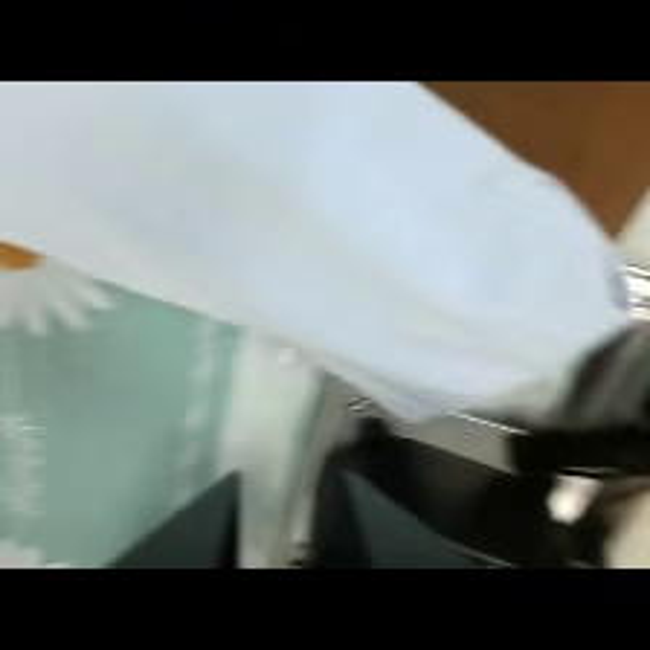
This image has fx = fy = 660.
What's the distance to pixel (76,459) from the camera position? I need it in metres. 0.477
What's the z-distance of pixel (30,503) from the camera? I need it in metres. 0.504
What distance is pixel (274,451) from the camera at? I need it in metres. 0.455
Say whether pixel (123,367) is located less than 0.2 m from the camera that shot this. Write 1 for yes and 0 for no. 0
Need depth of pixel (280,416) from the camera. I need it in metres. 0.440
